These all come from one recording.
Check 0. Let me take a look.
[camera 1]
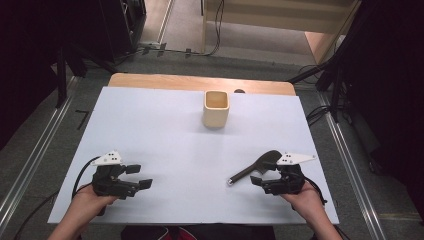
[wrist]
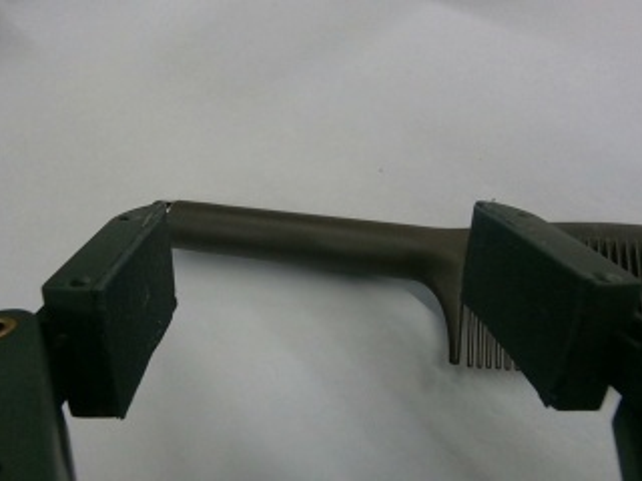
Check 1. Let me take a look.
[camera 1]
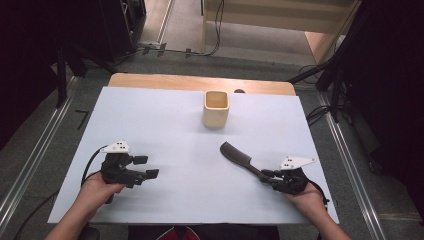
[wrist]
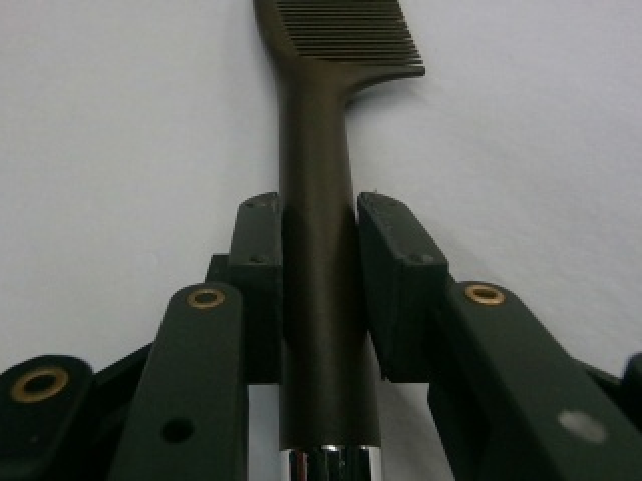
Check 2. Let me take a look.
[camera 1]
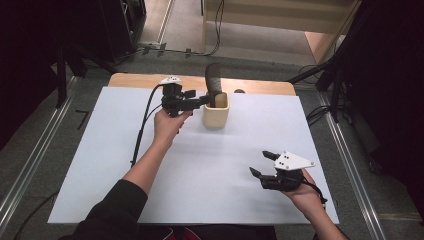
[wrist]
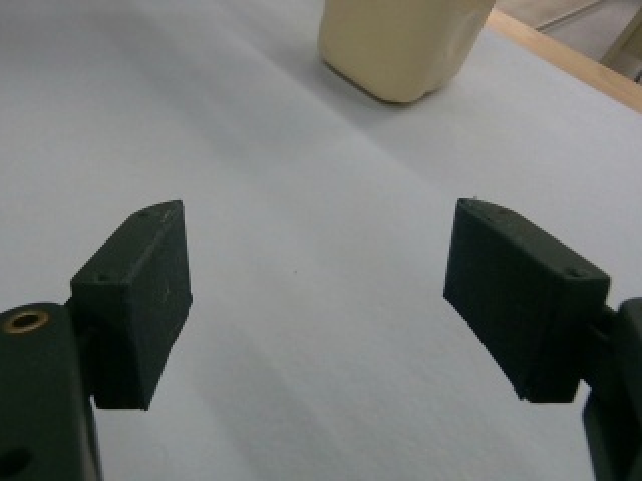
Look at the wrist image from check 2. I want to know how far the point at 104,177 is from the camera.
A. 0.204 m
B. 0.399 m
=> A
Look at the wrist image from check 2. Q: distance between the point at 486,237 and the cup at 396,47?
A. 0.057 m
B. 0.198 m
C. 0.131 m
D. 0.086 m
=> B
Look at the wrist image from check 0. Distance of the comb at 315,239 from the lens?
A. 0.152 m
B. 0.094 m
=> A
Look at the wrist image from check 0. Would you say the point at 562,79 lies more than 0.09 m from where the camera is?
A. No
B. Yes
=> B
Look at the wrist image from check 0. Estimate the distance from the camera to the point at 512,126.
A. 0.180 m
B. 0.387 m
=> A
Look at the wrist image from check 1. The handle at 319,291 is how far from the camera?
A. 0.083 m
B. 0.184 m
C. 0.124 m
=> A
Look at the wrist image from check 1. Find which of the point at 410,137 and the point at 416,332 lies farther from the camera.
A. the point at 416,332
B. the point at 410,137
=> B
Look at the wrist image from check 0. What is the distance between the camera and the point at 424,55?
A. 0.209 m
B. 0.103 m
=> A
